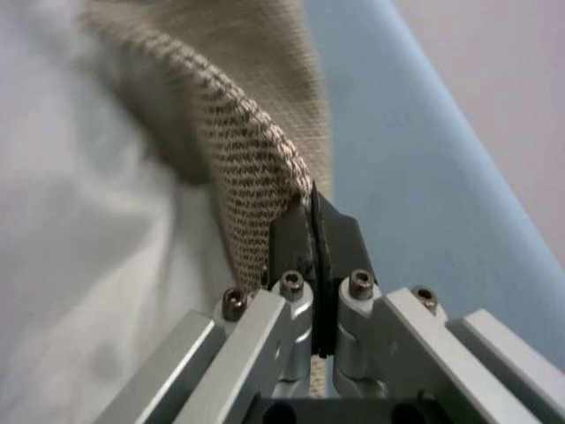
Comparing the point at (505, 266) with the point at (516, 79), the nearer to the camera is the point at (505, 266).
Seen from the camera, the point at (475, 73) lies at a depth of 48 cm.
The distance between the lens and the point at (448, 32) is 49 cm.
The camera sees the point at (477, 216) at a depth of 37 cm.
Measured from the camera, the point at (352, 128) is 41 cm away.
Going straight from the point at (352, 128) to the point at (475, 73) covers 25 cm.
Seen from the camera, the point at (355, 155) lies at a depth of 41 cm.
